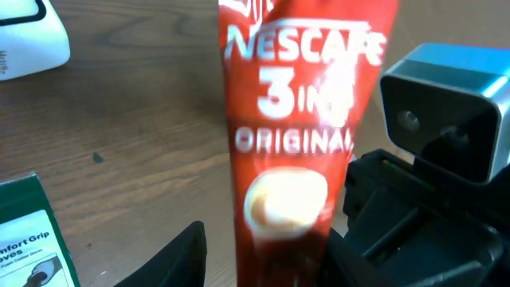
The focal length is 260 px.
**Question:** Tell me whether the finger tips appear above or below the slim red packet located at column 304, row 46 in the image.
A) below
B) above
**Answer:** A

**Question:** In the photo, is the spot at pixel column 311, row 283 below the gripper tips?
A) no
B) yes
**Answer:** B

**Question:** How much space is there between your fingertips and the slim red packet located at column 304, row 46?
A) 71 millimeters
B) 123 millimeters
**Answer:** A

